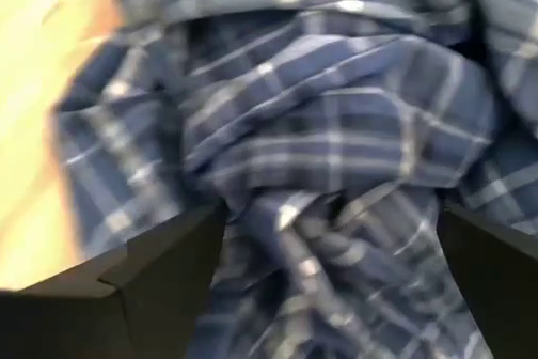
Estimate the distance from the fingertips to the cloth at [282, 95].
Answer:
Roughly 0.04 m.
